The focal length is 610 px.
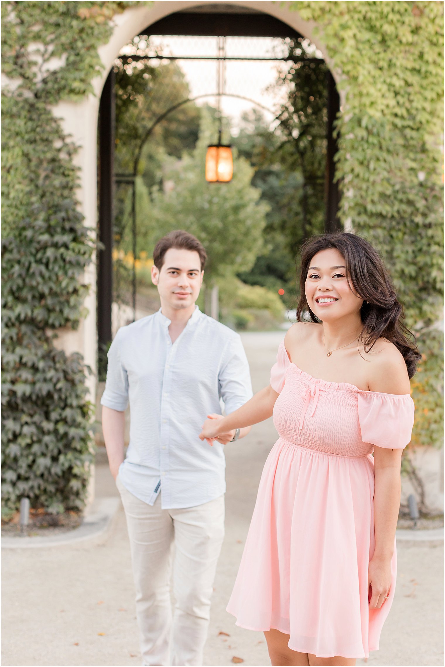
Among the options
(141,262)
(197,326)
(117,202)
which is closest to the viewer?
(197,326)

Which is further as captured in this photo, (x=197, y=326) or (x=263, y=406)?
(x=197, y=326)

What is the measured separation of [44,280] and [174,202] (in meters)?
14.2

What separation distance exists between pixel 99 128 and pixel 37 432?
3.94 m

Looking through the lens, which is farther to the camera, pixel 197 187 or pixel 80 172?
pixel 197 187

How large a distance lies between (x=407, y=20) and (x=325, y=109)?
2300 millimetres

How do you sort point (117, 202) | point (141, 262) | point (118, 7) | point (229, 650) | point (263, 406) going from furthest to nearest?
point (141, 262) → point (117, 202) → point (118, 7) → point (229, 650) → point (263, 406)

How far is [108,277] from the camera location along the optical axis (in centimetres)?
731

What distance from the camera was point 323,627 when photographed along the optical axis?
68.9 inches

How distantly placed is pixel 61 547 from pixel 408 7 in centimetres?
492

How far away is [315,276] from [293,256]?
631cm

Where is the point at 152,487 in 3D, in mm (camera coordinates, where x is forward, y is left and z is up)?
(2404, 276, -605)

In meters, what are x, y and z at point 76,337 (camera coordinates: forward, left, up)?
(4.90, 1.17, -0.03)

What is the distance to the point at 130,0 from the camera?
467cm

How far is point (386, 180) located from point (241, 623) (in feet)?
13.1

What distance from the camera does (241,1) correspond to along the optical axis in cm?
514

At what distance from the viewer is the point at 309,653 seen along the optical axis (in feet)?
6.10

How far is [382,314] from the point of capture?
187 centimetres

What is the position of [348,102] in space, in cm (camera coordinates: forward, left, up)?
(495, -102, 186)

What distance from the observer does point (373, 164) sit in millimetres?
4949

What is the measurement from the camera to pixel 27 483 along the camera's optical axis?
475 centimetres

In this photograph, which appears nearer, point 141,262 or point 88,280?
point 88,280

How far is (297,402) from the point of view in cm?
188
